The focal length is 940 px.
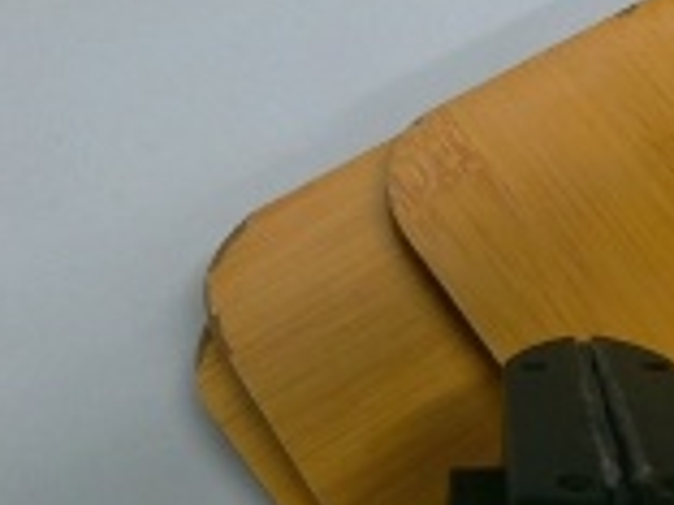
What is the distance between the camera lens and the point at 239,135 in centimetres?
14.5

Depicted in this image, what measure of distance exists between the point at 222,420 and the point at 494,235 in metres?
0.042

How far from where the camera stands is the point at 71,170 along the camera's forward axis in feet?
0.474

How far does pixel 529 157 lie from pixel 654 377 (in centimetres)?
4.7

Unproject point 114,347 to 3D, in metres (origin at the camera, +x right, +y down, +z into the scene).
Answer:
(-0.029, 0.013, 0.132)

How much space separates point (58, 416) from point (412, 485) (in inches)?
1.90

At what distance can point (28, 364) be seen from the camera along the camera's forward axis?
132 millimetres

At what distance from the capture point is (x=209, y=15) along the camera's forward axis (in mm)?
155

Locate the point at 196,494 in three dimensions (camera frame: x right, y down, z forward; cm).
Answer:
(-1.8, 3.1, 12.2)

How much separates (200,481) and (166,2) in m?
0.076

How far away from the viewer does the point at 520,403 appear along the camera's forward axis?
8.6 cm

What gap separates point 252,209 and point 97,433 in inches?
1.48

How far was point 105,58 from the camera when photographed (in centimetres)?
15.2

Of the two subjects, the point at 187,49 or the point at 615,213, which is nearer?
the point at 615,213

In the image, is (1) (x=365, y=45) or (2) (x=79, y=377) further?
(1) (x=365, y=45)

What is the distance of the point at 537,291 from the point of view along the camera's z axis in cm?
11.8

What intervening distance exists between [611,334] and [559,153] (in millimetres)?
27

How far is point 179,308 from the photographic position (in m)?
0.134

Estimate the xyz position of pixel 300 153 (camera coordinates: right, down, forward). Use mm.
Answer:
(-5, -14, 143)

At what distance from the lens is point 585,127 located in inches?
5.05

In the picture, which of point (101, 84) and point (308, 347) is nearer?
point (308, 347)
